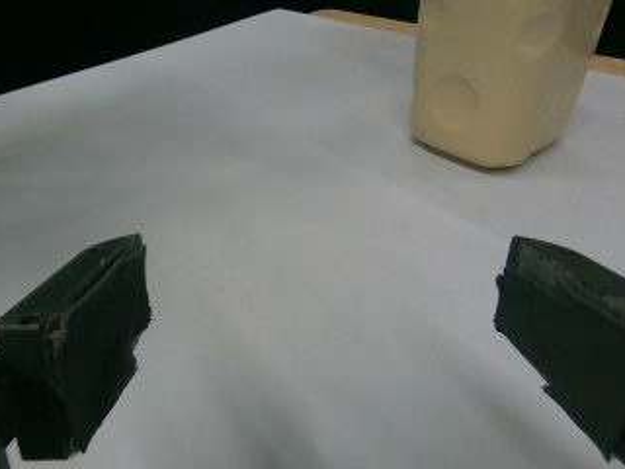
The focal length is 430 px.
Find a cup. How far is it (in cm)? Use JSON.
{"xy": [499, 73], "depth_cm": 22.6}
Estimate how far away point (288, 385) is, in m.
0.17
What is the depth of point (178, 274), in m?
0.23
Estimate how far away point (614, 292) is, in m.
0.07
